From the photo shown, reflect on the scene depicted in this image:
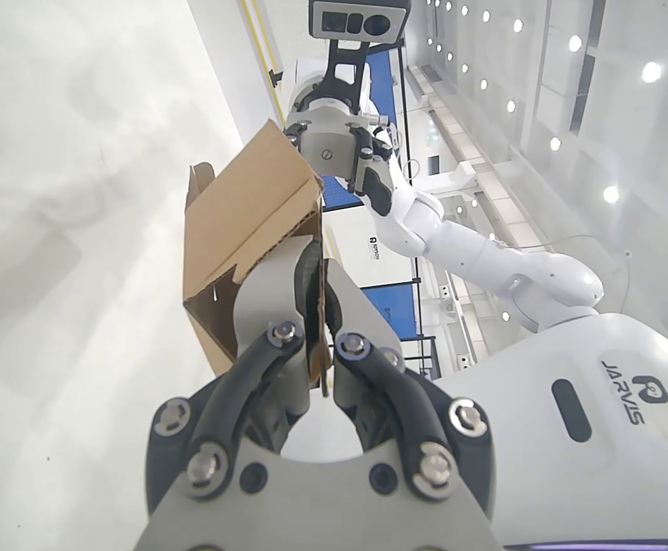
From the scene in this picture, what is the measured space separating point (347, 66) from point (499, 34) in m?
6.541

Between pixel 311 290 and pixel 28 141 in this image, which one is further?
pixel 28 141

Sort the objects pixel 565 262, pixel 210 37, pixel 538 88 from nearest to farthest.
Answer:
1. pixel 565 262
2. pixel 210 37
3. pixel 538 88

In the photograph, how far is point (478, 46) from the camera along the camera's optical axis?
5.370 metres

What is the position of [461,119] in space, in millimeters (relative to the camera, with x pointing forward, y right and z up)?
(6206, 2652, 3239)

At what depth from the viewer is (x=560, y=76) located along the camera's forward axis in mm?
4015

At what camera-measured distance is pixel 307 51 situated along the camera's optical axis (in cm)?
252.1

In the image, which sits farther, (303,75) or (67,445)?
(303,75)

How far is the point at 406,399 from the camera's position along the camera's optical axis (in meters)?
0.075

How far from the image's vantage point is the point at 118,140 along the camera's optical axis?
300 millimetres

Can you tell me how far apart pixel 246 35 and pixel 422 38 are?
574.1cm

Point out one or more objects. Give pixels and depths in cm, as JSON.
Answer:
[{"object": "carton", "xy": [245, 222], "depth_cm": 12.6}]

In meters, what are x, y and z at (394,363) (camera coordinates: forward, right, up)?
(0.087, 0.017, -0.025)

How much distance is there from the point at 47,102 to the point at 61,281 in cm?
15.2

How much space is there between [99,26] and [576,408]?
0.653 meters

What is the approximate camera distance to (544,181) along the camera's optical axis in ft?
15.524

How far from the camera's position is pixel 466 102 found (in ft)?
19.844

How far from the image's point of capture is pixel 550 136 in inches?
180.61
